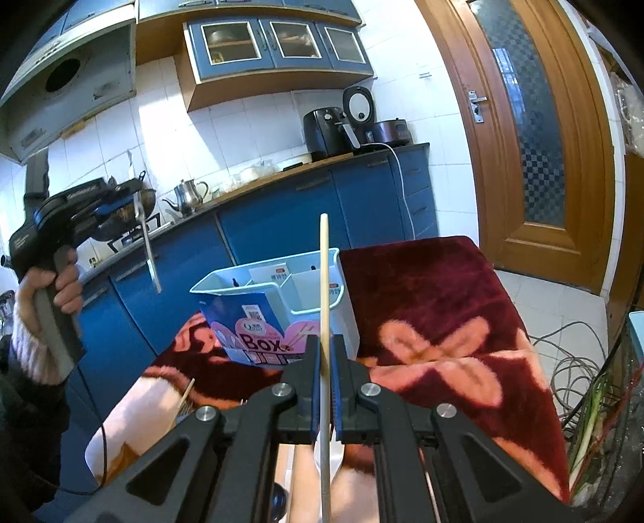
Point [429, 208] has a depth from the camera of 1.37 metres.
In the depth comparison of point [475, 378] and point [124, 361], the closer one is point [475, 378].
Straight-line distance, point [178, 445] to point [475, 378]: 0.24 metres.
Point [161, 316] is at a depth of 0.63 metres.
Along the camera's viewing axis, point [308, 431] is 0.06 metres out.
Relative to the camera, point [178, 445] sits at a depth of 0.04 metres.
